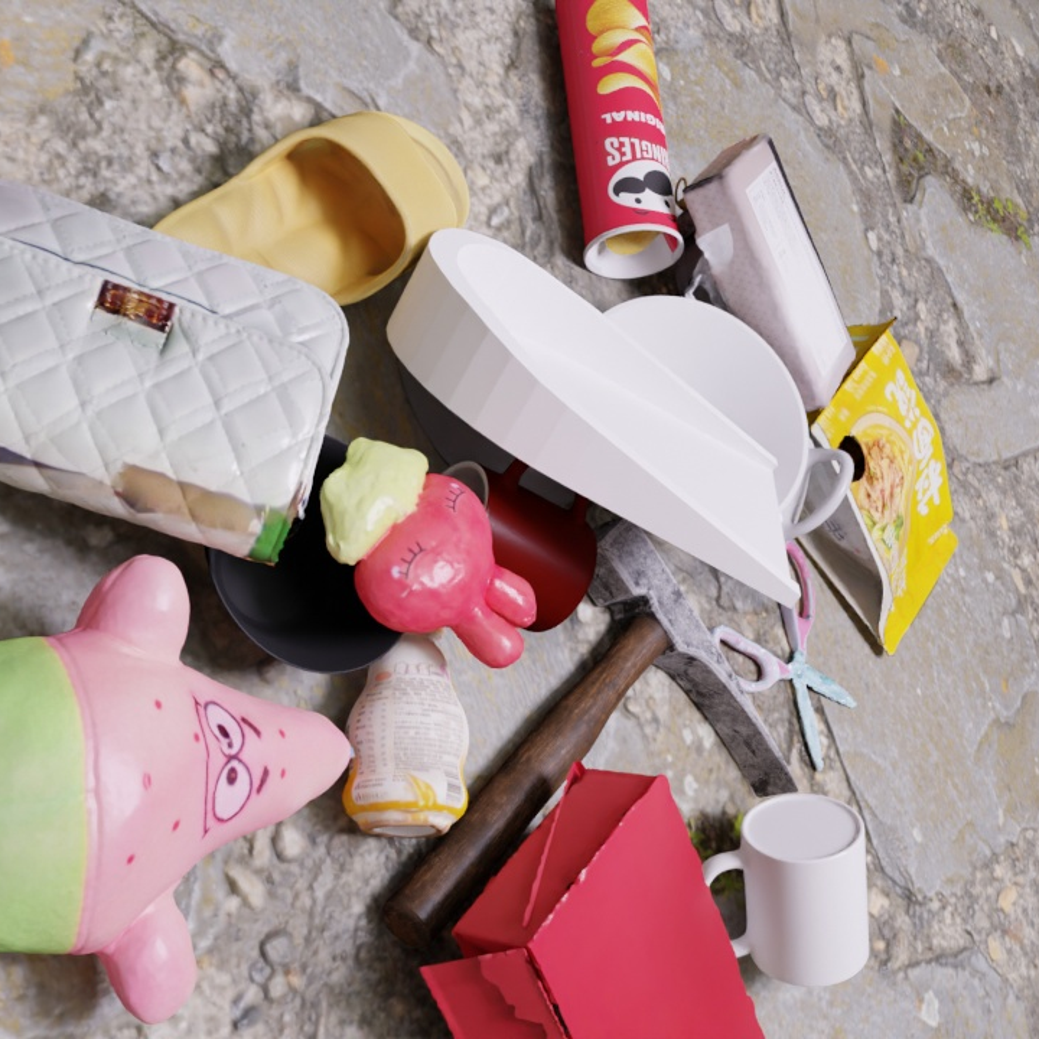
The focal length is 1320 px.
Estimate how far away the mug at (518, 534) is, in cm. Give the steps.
Endpoints: (464, 461), (556, 627)
Actual size ≈ 10.7 cm
Size in the image = √((556 − 464)² + (627 − 461)²) = 190 px
Depth = focal length × actual size ÷ size in the image = 1320 × 10.7 ÷ 190 = 74.3 cm
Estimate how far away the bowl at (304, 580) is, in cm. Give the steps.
Endpoints: (322, 441), (381, 657)
Actual size ≈ 11.2 cm
Size in the image = √((381 − 322)² + (657 − 441)²) = 224 px
Depth = focal length × actual size ÷ size in the image = 1320 × 11.2 ÷ 224 = 66.0 cm
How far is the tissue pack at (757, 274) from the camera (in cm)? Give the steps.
Endpoints: (713, 160), (815, 412)
Actual size ≈ 19.2 cm
Size in the image = √((815 − 713)² + (412 − 160)²) = 272 px
Depth = focal length × actual size ÷ size in the image = 1320 × 19.2 ÷ 272 = 93.2 cm
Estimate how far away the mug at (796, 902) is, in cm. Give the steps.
Endpoints: (790, 793), (790, 985)
Actual size ≈ 11.8 cm
Size in the image = 985 − 793 = 192 px
Depth = focal length × actual size ÷ size in the image = 1320 × 11.8 ÷ 192 = 81.1 cm
